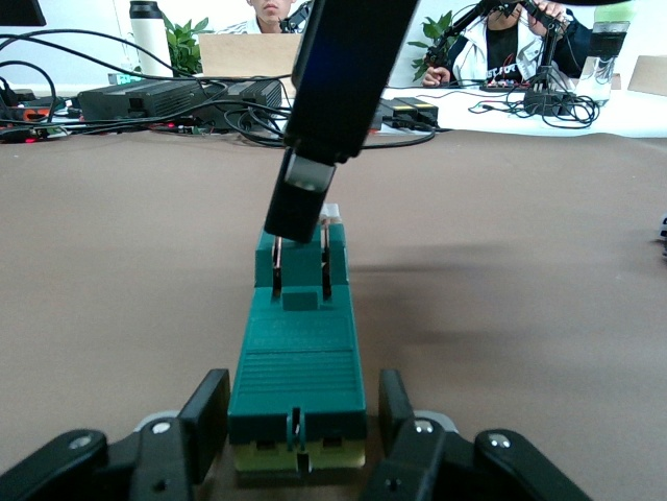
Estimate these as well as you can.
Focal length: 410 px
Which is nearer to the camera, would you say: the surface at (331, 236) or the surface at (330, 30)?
surface at (330, 30)
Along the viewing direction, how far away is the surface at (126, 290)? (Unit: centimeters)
23.6
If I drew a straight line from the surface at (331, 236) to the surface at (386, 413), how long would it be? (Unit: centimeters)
8.6
